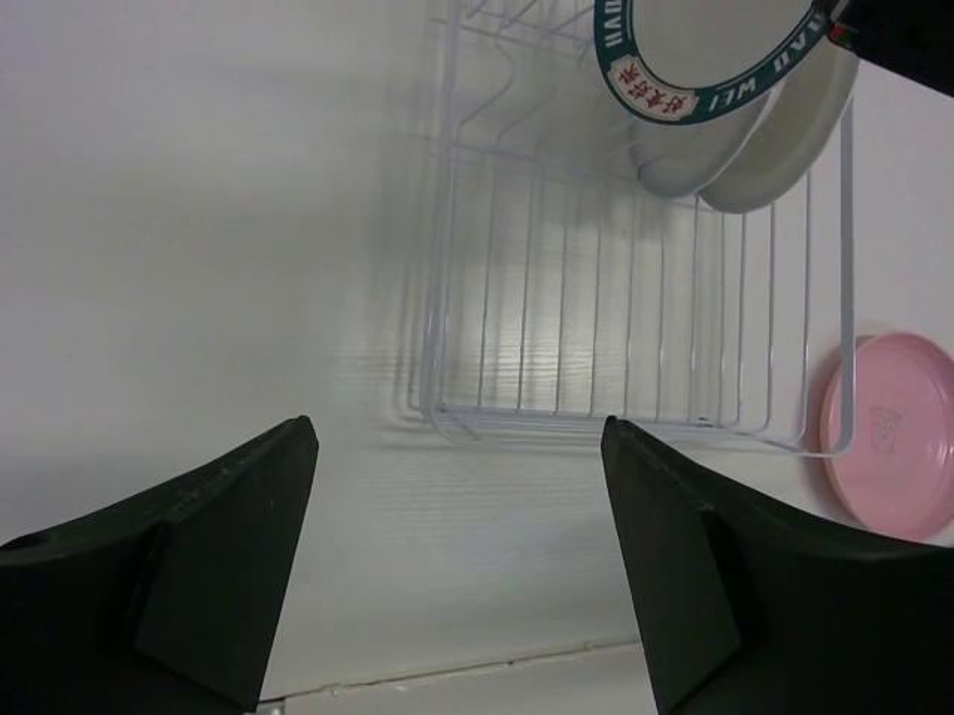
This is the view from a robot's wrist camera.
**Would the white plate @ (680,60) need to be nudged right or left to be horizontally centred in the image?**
left

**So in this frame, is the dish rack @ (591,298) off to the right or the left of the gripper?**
right

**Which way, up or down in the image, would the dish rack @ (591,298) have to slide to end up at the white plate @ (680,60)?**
up

